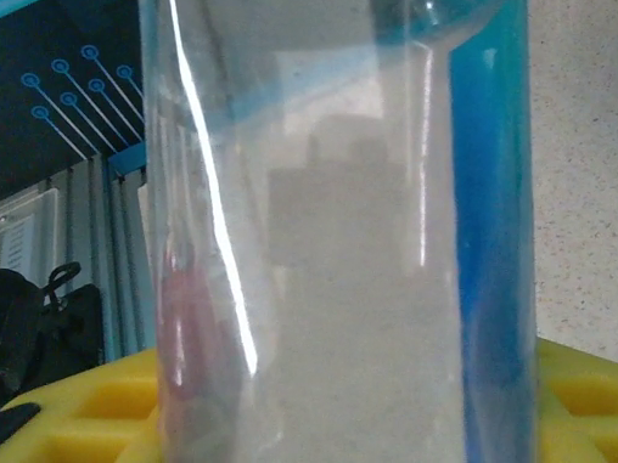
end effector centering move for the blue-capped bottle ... Left by 0.003 m / up by 0.061 m.
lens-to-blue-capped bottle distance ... 0.063 m.
